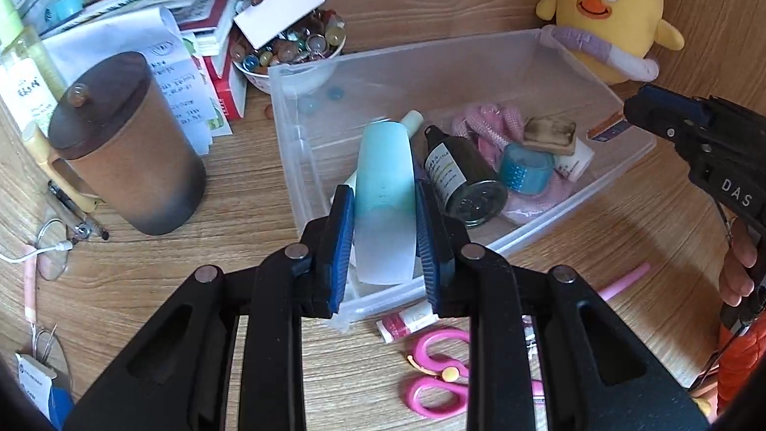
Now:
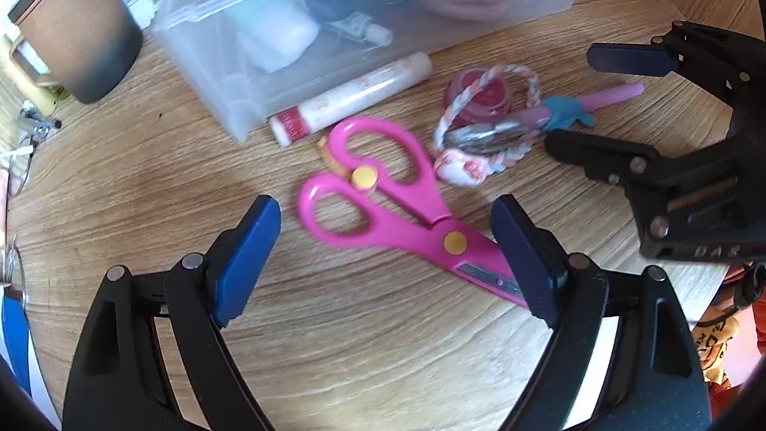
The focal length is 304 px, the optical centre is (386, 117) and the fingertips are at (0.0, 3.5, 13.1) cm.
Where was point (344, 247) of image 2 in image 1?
[435, 417]
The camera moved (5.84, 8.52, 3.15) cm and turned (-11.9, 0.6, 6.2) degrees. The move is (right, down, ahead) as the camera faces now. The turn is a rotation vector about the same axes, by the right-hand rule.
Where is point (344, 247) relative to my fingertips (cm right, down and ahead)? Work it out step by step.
Match in image 1: (435, 417)
Lens distortion: too large to triangulate
Depth ≈ 11.2 cm
Right of the camera ≈ -1.7 cm
Down from the camera ≈ 5.1 cm
From the fingertips = (right, down, depth) − fingertips = (-1.7, 5.1, 11.2) − (0.0, 3.5, 13.1) = (-1.7, 1.6, -1.9) cm
Between the fingers? maybe
